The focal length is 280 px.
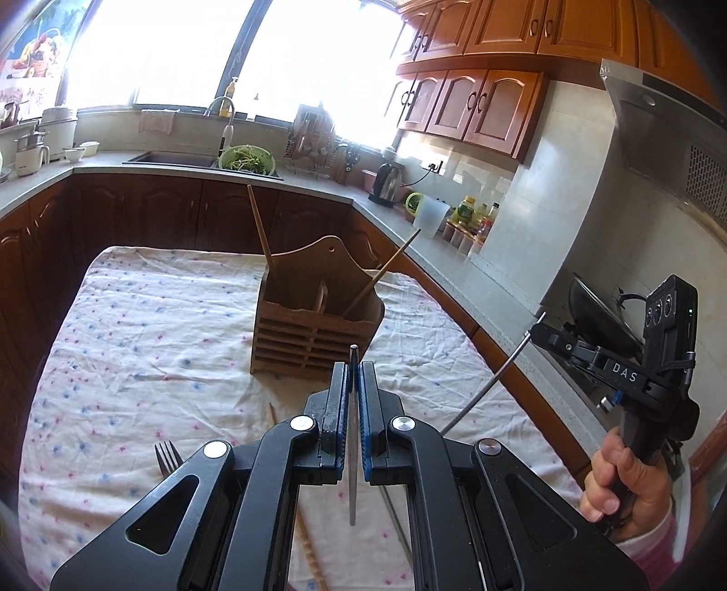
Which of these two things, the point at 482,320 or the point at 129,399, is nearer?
the point at 129,399

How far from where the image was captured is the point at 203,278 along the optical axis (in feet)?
1.543

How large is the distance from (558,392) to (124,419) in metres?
0.715

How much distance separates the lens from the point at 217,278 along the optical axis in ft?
1.604

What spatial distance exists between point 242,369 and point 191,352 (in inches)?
3.00

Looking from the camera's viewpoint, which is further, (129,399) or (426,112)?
(426,112)

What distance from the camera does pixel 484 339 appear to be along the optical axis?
2.092 ft

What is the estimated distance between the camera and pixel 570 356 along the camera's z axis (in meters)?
0.165

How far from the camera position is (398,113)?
143.8 cm

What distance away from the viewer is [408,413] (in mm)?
374

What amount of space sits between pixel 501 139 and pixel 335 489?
46.00 inches

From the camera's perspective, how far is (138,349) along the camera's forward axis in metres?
0.294

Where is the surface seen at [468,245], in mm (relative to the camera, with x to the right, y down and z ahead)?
(501, -223, 1094)

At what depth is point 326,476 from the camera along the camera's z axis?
6.1 centimetres

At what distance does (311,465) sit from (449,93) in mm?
1554

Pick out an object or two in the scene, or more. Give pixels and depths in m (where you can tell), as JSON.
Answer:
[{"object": "dotted white cloth-covered table", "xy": [136, 328], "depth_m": 0.319}, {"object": "thin metal chopstick", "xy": [352, 478]}]

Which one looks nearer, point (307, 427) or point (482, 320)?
point (307, 427)

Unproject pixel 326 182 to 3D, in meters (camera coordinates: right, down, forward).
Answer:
(-0.132, -0.662, 1.502)
